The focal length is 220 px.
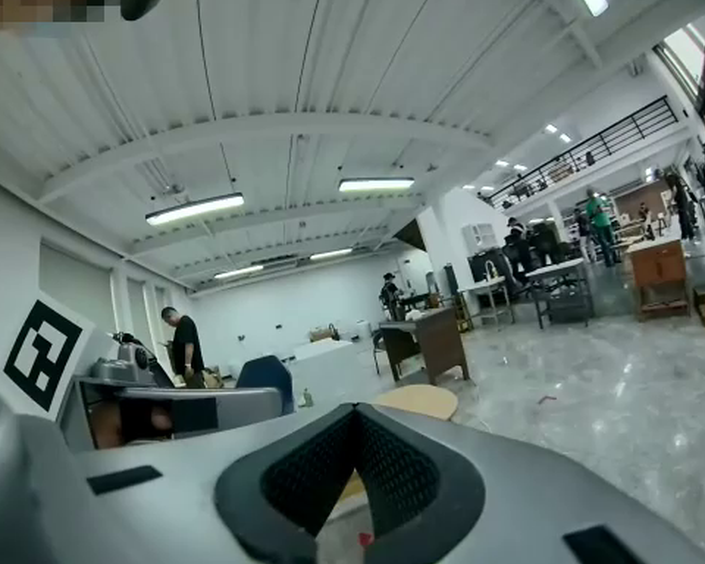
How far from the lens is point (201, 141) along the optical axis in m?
1.519

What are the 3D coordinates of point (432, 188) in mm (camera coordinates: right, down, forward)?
(1568, -1853, 4053)

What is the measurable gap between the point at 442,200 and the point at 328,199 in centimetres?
230.4

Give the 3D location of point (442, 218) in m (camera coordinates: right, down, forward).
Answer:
(1.782, -1.281, 4.122)

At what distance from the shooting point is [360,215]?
183.58 inches

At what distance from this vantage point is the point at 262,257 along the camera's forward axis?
487.9 cm

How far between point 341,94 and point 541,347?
3.297 m

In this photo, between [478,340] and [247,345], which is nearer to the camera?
[478,340]

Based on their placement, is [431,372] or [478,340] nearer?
[431,372]

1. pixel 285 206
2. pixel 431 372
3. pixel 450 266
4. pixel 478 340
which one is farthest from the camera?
pixel 450 266

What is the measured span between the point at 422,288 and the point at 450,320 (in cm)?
377.5

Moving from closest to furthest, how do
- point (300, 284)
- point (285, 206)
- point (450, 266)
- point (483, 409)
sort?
1. point (483, 409)
2. point (285, 206)
3. point (450, 266)
4. point (300, 284)

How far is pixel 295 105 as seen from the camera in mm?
1722

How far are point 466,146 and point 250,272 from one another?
16.503ft

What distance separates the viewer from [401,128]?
2.170 metres

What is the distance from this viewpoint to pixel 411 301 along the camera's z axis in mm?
4858

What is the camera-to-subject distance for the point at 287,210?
11.729 feet

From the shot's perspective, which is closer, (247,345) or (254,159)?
(254,159)

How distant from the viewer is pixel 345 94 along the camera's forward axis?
174.9cm

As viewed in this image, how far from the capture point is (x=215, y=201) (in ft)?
7.231

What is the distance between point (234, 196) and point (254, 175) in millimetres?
445

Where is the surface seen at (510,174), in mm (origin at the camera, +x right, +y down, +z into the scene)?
(3414, -2396, 3957)

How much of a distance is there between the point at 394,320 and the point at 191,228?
3.329 meters
